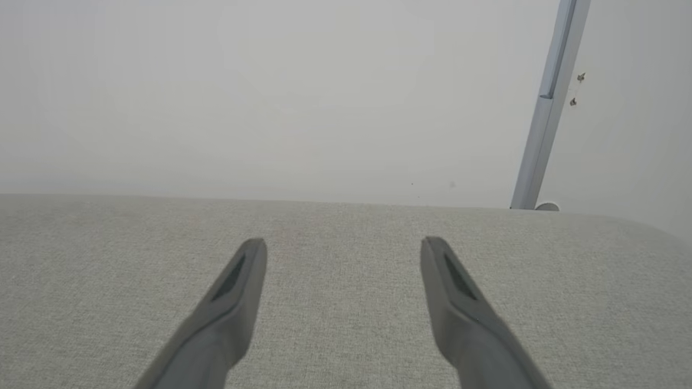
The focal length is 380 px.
The nearer to the camera, of the point at column 462, row 62 and the point at column 371, row 224, is the point at column 371, row 224.
Along the camera's viewing axis, the point at column 601, row 332 is 28.3 cm out.
In this photo, of the point at column 386, row 58 and the point at column 411, row 181, the more distant one is the point at column 411, row 181.
The point at column 621, row 269 appears at a camera distance of 35.3 cm.
The z-distance from the camera to the point at column 246, row 18 is 50.6 cm.
